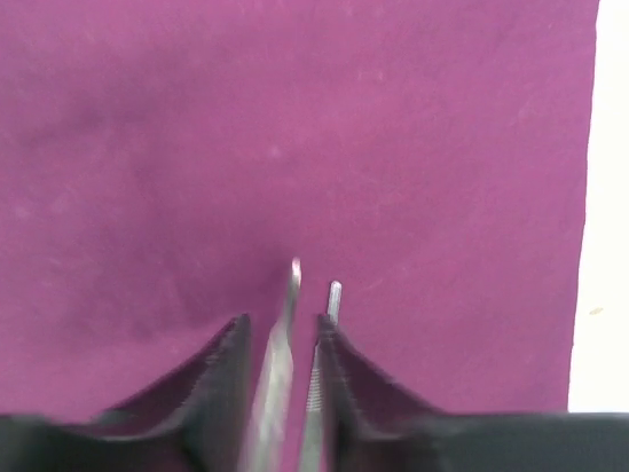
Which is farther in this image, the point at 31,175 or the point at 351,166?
the point at 351,166

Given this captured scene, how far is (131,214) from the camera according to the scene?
15.1cm

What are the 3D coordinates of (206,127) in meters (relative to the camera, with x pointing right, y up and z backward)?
(-0.036, 0.036, -0.148)

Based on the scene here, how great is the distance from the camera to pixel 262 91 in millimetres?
149

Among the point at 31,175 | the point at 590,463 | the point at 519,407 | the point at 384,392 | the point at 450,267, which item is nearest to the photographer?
the point at 590,463

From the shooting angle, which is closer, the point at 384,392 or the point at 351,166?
the point at 384,392

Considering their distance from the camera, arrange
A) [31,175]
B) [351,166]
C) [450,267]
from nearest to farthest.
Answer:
[31,175], [351,166], [450,267]

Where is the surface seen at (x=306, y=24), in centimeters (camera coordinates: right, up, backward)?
(-0.3, 6.8, -14.5)

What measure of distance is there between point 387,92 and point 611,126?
0.108 m

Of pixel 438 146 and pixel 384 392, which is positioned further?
pixel 438 146

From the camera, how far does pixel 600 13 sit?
17.3 cm

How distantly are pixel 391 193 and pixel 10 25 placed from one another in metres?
0.132

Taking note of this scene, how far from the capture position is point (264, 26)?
14.2 cm

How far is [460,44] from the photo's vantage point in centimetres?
16.1

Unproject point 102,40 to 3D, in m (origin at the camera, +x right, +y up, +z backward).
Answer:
(-0.063, 0.058, -0.131)

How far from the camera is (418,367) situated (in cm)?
21.0

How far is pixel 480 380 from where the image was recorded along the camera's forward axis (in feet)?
0.739

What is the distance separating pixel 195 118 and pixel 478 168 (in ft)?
0.365

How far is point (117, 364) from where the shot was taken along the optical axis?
0.553 ft

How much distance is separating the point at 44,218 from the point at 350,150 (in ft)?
0.349

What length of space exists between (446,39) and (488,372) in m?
0.159

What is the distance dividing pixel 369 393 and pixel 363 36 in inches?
4.68

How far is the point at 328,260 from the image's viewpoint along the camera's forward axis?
17.7 centimetres
